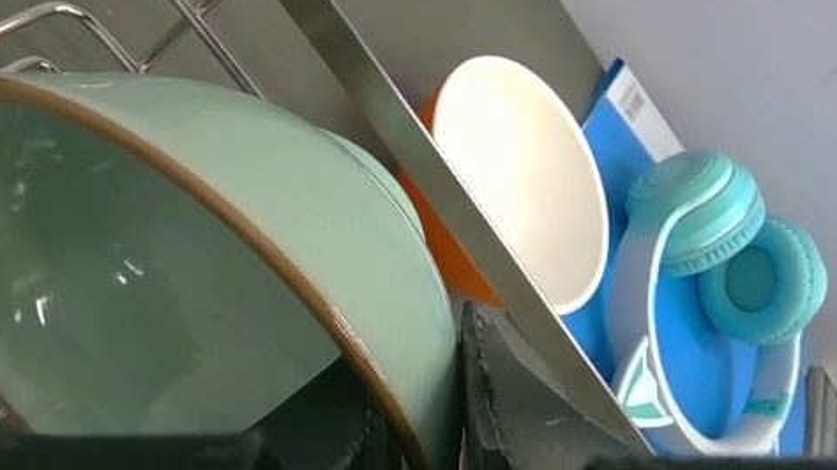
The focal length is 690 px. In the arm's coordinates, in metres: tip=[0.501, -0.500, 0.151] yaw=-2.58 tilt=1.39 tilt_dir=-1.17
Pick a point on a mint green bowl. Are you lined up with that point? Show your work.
Mint green bowl: pixel (168, 248)
Going straight down, the gripper lands at: (202, 403)
Gap right in the picture: about -0.050 m
Gap up in the picture: about 0.011 m
Picture right, in the arm's axes = (cos(yaw), sin(yaw)) = (cos(-2.58), sin(-2.58)) = (-0.846, -0.533)
Picture up, in the arm's axes = (-sin(yaw), cos(yaw)) = (0.533, -0.846)
Move = gap right * picture right + gap up * picture up = -0.050 * (-0.846, -0.533) + 0.011 * (0.533, -0.846) = (0.048, 0.017) m
Goal = tip + move = (0.501, -0.500) + (0.048, 0.017) = (0.549, -0.483) m
Length of the move = sqrt(0.048^2 + 0.017^2) = 0.051 m
Lined up (within 0.02 m)? 0.051 >= 0.02, so no
